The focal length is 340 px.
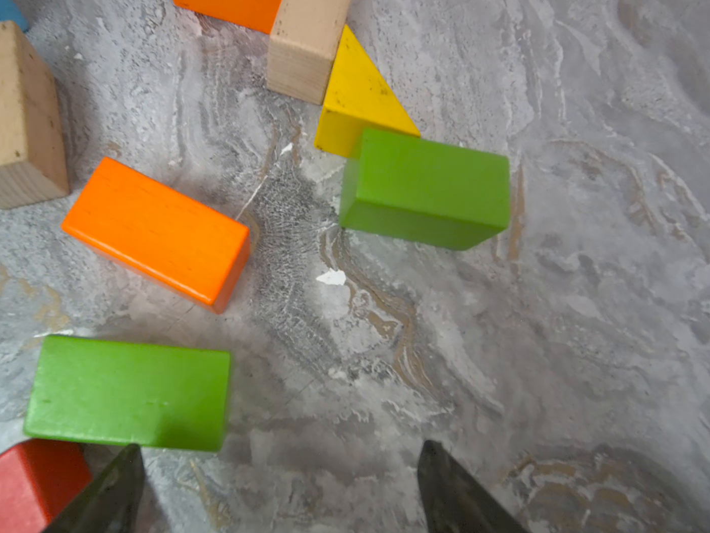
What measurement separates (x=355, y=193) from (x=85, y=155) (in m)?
0.122

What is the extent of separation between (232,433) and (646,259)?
208mm

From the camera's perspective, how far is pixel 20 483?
0.261 feet

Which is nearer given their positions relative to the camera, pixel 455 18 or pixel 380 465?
pixel 380 465

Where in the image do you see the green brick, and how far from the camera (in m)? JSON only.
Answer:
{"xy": [128, 390], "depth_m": 0.093}

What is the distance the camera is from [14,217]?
0.385 feet

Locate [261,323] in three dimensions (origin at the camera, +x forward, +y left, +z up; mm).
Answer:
(137, 40, -23)

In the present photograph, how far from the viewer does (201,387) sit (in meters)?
0.100

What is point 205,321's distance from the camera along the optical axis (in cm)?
13.1

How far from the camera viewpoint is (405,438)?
143mm

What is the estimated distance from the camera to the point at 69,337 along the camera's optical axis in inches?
3.60

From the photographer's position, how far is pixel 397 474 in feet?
0.457

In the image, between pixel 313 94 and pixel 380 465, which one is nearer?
pixel 380 465

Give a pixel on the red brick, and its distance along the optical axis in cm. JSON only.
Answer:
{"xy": [2, 500], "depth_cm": 7.8}

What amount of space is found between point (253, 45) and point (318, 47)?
49 millimetres

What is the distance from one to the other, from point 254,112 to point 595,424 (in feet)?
0.656

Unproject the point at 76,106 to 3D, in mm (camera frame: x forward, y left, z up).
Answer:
(135, 130, 71)

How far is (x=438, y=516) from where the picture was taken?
0.091 m

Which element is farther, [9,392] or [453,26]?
[453,26]
